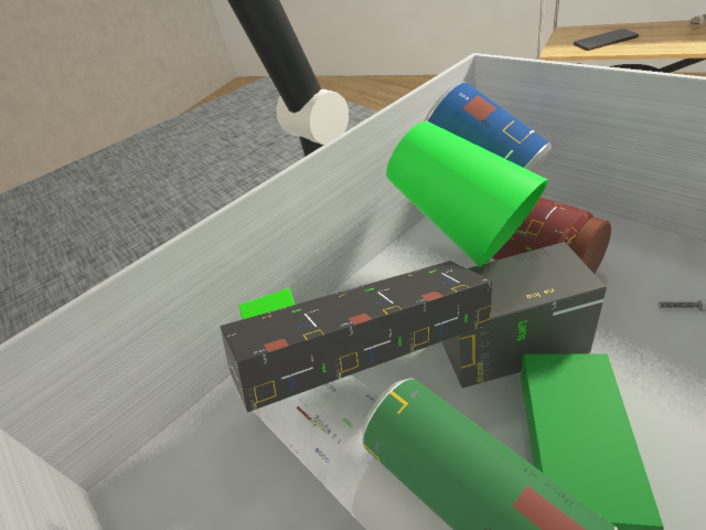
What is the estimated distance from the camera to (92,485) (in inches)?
15.96

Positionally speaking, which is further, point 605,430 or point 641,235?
point 641,235

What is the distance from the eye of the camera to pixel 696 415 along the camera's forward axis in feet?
1.166

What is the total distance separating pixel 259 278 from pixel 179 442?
0.168m

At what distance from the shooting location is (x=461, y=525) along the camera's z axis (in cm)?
23.3

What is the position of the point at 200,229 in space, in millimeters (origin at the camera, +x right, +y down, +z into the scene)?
(-128, -30, 383)

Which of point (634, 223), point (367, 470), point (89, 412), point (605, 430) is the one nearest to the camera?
point (367, 470)

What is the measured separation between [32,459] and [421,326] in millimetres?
309

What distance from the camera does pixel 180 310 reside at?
40.0 cm

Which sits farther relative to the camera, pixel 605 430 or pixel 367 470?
pixel 605 430

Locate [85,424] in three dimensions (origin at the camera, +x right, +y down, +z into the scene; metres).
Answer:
(-0.222, 0.132, 0.378)

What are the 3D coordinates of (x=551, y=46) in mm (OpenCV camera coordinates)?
(563, -620, 1299)

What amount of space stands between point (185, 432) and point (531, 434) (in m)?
0.307

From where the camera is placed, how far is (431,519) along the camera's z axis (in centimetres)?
27.4

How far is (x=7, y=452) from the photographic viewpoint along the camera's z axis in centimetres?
31.3

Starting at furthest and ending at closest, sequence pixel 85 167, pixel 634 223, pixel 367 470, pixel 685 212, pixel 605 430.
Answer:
pixel 85 167
pixel 634 223
pixel 685 212
pixel 605 430
pixel 367 470

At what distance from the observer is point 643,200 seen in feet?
1.662

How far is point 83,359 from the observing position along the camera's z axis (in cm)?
35.6

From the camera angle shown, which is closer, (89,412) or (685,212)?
(89,412)

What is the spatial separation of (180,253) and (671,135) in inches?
18.77

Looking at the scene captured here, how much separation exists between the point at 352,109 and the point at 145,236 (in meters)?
0.472

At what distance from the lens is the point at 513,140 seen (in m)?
0.415

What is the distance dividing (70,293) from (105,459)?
32.1cm
